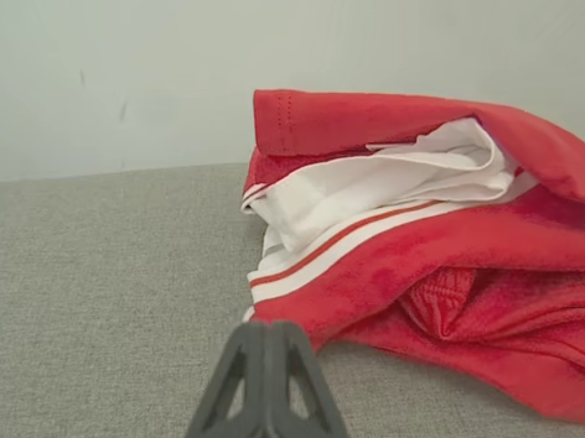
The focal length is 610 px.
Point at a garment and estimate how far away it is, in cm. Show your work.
Location: (462, 248)
Endpoints: (443, 365), (485, 105)
Size in the image = sqrt((485 - 443)^2 + (365 - 105)^2) = 263 px
Physical size: about 11.4 cm
Depth = focal length * physical size / size in the image = 610 * 11.4 / 263 = 26.4 cm
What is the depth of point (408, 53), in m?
0.594
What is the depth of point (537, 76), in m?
0.616
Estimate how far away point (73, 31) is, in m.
0.562
